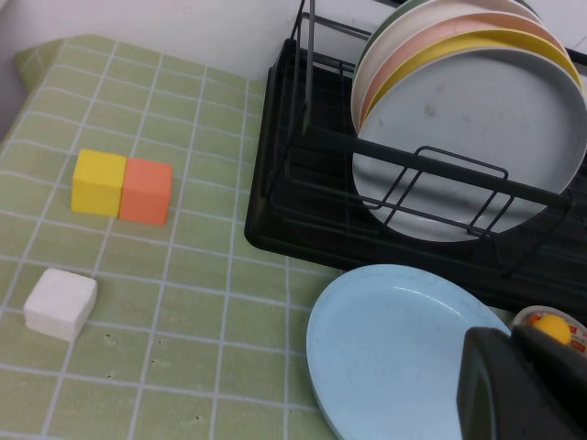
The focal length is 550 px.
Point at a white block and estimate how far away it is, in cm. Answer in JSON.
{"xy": [60, 302], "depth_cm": 37.1}
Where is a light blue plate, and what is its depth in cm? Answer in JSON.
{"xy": [394, 348], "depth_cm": 45.4}
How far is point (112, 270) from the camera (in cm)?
43.2
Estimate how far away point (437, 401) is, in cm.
43.1
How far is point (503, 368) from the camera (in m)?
0.091
